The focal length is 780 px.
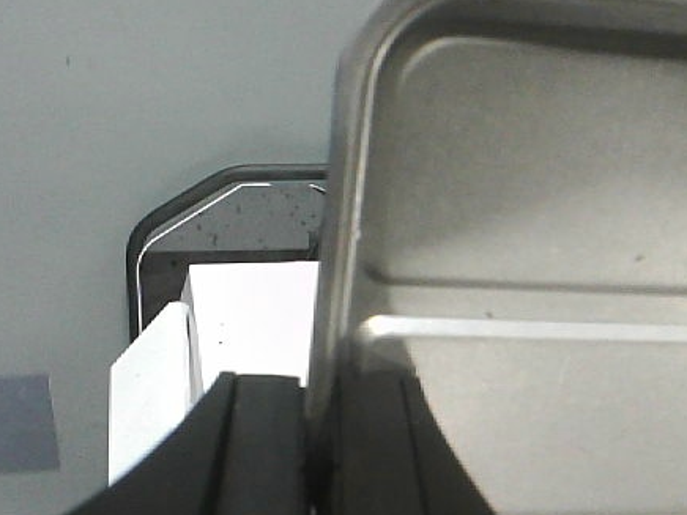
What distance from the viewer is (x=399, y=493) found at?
8.8 cm

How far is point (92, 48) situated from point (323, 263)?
2.729 feet

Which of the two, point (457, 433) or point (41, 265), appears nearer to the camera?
point (457, 433)

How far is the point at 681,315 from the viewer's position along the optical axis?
0.499ft

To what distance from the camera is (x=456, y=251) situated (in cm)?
13.6

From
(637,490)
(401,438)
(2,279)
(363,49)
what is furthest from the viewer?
(2,279)

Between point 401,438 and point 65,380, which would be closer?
point 401,438

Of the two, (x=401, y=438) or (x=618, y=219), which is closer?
(x=401, y=438)

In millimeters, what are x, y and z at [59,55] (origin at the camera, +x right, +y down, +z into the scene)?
(-335, -237, 908)

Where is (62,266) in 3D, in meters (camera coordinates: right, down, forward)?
(-0.354, 0.012, 0.966)

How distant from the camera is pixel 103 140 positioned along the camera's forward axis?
938 millimetres

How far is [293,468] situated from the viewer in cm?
9.7

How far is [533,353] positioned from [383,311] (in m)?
0.03

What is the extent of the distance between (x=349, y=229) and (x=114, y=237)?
0.94 m

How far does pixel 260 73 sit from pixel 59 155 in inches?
11.79

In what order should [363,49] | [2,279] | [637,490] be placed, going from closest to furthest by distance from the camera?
[363,49], [637,490], [2,279]

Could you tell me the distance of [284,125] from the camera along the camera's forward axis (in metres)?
1.08

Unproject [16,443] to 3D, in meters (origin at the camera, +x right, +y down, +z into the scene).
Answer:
(-0.423, 0.241, 0.992)

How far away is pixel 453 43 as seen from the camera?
0.12 meters

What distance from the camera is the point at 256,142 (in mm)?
1073

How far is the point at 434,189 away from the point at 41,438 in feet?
3.27

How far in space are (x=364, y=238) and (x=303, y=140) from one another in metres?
0.97

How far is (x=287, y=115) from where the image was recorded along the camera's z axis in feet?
3.52
